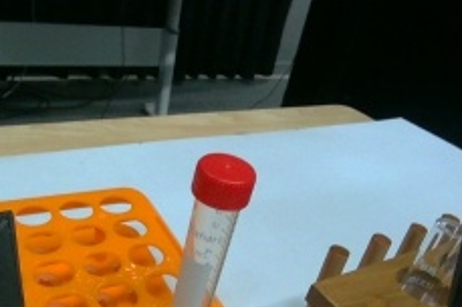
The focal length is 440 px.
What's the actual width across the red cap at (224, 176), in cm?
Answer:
1.9 cm
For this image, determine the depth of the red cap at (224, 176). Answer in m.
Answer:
0.143 m
